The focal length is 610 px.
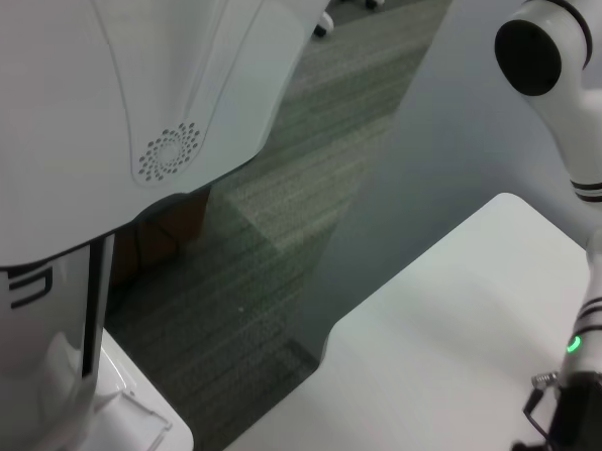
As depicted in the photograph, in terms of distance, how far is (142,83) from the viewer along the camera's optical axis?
0.967ft

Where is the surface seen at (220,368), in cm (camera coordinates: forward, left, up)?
(142.1, 18.5, -33.2)

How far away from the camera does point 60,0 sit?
229mm

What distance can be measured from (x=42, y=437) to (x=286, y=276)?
2.689ft

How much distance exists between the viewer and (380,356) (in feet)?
2.037

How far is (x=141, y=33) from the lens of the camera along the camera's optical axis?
27.1 cm

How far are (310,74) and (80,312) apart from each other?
1678mm

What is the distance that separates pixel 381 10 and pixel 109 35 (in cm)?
264.2

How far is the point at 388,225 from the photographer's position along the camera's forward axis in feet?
3.567

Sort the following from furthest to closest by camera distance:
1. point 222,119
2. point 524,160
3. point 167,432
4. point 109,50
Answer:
point 167,432 > point 524,160 > point 222,119 > point 109,50

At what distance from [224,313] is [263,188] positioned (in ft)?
1.496

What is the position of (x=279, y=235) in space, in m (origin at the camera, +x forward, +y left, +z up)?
(1.727, 0.061, -0.029)

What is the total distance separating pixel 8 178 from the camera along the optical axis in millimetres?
276

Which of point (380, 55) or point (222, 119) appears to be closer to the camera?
point (222, 119)

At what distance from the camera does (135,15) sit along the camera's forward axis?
10.22 inches

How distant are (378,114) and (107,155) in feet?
6.539

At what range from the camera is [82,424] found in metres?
0.979

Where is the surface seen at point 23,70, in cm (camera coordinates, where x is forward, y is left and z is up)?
(24.2, 10.8, 6.1)

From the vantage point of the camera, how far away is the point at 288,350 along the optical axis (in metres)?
1.505

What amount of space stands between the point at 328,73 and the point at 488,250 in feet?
5.431

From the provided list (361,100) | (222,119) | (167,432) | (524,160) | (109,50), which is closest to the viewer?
(109,50)

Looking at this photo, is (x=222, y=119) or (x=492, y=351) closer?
(x=222, y=119)

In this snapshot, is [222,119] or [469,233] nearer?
[222,119]
